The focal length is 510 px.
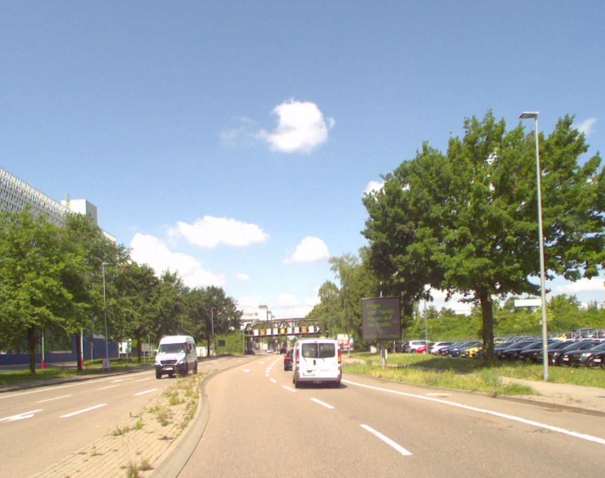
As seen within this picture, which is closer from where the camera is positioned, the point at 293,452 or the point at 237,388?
the point at 293,452

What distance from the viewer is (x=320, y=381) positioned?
18.9m

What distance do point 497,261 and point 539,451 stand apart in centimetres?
1972

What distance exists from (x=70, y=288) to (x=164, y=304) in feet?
74.7

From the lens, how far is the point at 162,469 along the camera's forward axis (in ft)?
18.2

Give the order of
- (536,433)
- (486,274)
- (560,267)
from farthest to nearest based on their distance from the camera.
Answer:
(560,267) > (486,274) > (536,433)

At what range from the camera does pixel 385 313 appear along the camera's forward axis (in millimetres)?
32114

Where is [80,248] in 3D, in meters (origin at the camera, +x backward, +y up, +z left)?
(-43.97, -0.91, 19.53)

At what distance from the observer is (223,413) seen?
11.6m

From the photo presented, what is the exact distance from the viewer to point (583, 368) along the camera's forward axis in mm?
21974

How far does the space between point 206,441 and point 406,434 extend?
11.5ft

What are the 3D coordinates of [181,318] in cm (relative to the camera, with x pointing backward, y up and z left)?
(-7097, -1125, 1747)

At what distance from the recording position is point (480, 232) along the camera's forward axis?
1055 inches

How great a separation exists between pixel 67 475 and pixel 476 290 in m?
27.6

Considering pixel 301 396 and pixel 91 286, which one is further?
pixel 91 286

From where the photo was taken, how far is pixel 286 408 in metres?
12.9

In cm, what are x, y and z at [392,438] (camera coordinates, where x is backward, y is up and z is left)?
(-826, -334, -153)

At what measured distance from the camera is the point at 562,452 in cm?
706

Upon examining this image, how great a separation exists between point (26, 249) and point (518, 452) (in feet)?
132

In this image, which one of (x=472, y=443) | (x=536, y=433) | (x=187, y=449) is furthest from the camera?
(x=536, y=433)

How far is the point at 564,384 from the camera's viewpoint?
17.6 m

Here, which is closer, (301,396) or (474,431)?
(474,431)

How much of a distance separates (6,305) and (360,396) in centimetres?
3161
